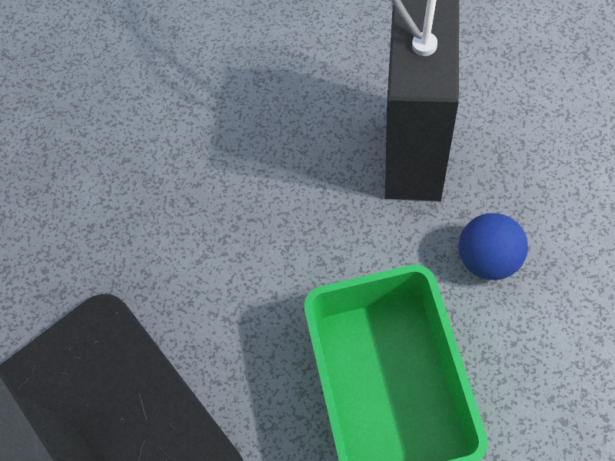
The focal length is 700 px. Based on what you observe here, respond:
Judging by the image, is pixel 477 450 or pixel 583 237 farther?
pixel 583 237

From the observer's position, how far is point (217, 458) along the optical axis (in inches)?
21.69

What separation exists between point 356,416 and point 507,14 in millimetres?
444

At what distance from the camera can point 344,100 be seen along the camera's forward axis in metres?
0.699

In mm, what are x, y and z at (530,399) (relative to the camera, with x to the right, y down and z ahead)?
(179, 136, 558)

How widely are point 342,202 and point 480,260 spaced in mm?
146

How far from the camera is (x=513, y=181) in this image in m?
0.643

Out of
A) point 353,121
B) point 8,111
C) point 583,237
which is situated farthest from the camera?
point 8,111

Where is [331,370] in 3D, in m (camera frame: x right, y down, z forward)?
(0.020, 0.117, 0.580)

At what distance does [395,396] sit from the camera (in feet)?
1.856

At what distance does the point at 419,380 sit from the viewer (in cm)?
57.0

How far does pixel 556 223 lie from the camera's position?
621 millimetres

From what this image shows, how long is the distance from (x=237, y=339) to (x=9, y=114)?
35.5cm

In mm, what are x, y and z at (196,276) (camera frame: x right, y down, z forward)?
(-101, 42, 631)

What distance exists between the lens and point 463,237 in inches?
22.80

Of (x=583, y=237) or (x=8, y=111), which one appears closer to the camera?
(x=583, y=237)

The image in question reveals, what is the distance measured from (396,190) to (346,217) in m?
0.052

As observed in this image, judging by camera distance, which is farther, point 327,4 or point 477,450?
point 327,4

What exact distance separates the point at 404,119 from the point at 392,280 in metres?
0.128

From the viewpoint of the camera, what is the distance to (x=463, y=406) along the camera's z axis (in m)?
0.522

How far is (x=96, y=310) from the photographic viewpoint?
0.615 metres

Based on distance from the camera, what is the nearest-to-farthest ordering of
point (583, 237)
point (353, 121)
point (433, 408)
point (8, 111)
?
1. point (433, 408)
2. point (583, 237)
3. point (353, 121)
4. point (8, 111)

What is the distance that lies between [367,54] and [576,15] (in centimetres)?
21.9
